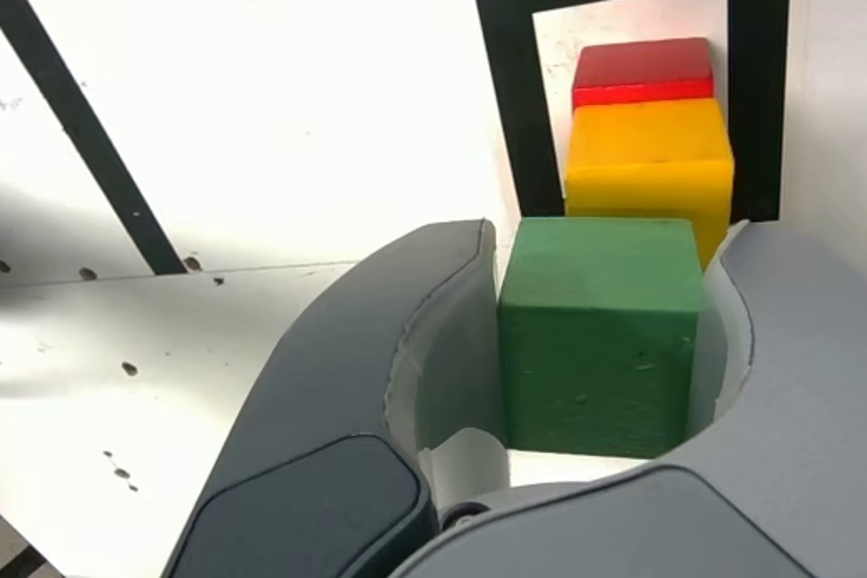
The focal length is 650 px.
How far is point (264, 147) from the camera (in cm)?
26.7
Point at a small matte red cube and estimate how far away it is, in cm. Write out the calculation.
Location: (642, 69)
Edges: (574, 77), (711, 66)
Size in pixels = √((711 − 574)² + (77 − 66)²) = 137 px
True size ≈ 3.9 cm
Distance = focal length × true size ÷ size in pixels = 650 × 3.9 ÷ 137 = 18.5 cm
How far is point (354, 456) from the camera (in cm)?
7.5
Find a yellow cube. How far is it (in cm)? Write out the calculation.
Location: (647, 159)
Edges: (565, 182), (732, 182)
Size in pixels = 732 − 565 = 167 px
True size ≈ 3.9 cm
Distance = focal length × true size ÷ size in pixels = 650 × 3.9 ÷ 167 = 15.2 cm
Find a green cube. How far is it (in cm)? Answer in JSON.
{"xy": [583, 381], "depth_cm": 12.0}
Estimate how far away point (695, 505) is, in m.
0.06
